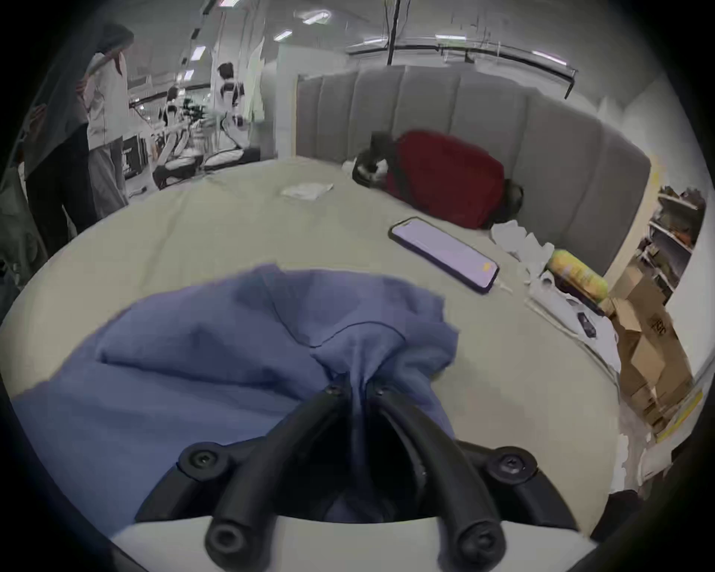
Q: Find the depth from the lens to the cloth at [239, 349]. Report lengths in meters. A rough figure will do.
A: 0.11 m
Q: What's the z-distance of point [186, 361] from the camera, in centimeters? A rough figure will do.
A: 10 cm
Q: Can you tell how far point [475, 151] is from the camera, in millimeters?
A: 293 mm
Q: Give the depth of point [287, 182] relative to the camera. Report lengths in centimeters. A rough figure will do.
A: 40 cm
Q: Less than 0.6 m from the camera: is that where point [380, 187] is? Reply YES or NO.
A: YES
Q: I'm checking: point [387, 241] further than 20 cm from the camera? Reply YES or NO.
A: YES
